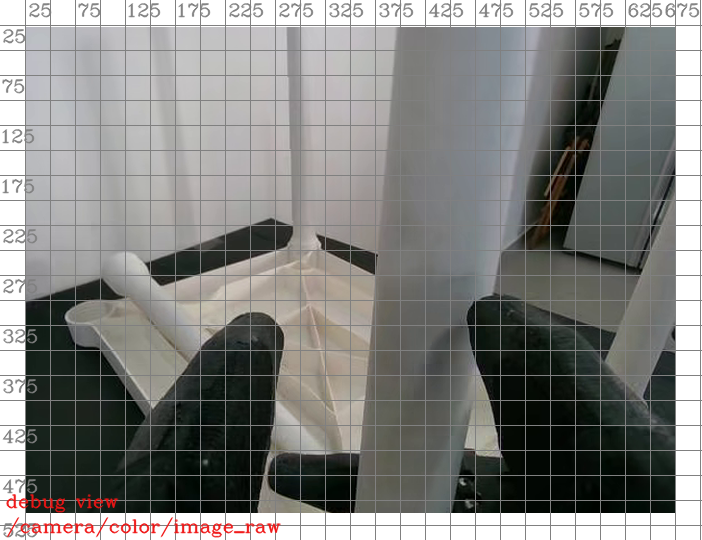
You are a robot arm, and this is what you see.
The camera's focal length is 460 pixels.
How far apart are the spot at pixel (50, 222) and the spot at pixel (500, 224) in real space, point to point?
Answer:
Roughly 69.9 centimeters
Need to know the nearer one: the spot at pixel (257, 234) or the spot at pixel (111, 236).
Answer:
The spot at pixel (111, 236)
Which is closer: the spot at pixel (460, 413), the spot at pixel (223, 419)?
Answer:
The spot at pixel (223, 419)
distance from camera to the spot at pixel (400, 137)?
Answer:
Roughly 9.7 centimeters
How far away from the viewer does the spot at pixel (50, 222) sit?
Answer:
Roughly 63.4 centimeters
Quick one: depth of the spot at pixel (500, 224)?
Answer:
Roughly 10.2 centimeters
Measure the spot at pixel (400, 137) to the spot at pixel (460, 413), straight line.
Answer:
Roughly 6.6 centimeters
